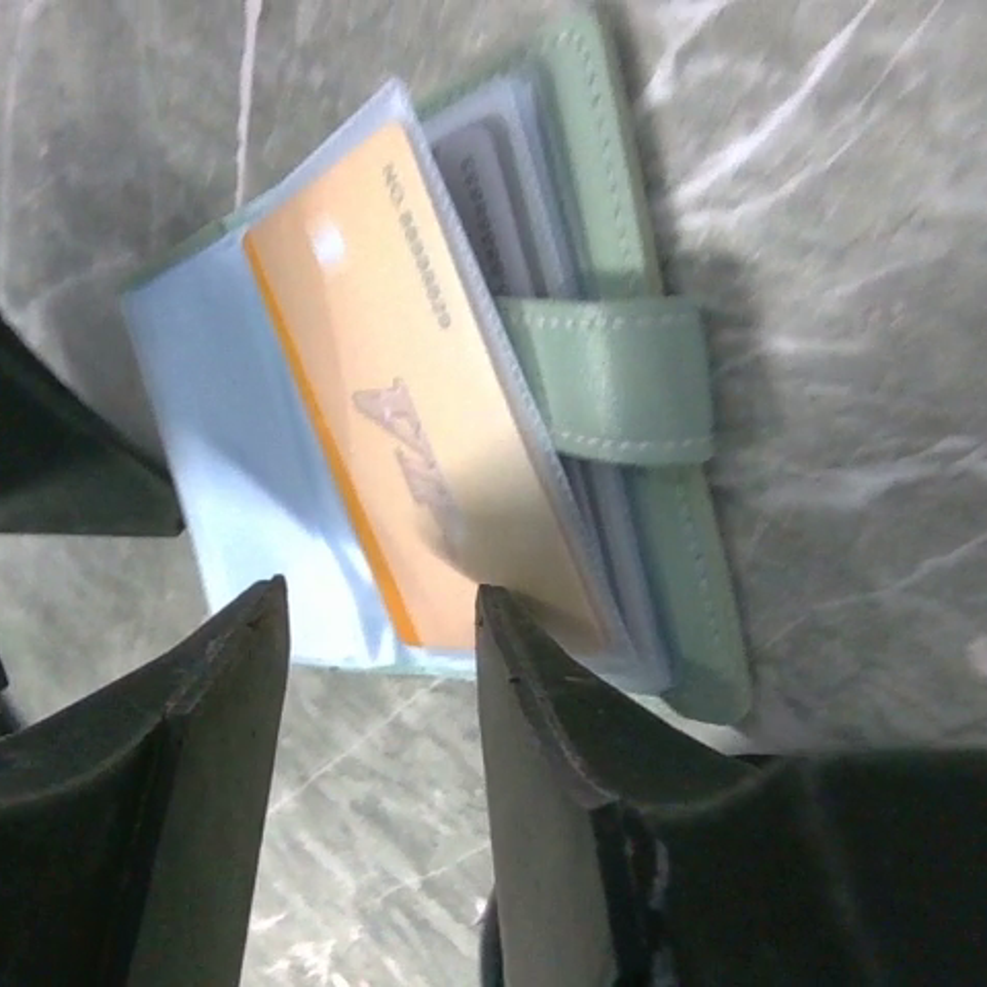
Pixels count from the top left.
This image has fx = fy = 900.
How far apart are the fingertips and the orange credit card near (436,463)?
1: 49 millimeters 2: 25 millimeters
2

